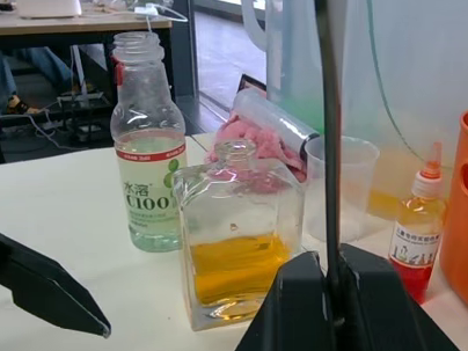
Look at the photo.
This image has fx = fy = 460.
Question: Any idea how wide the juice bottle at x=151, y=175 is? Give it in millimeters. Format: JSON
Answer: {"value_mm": 62}

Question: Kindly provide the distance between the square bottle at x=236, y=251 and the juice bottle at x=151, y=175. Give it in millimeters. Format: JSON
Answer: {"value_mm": 121}

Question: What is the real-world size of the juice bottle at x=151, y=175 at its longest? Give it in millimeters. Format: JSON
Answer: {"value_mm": 196}

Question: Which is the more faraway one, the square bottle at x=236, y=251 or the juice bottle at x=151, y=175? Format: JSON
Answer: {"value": "juice bottle"}

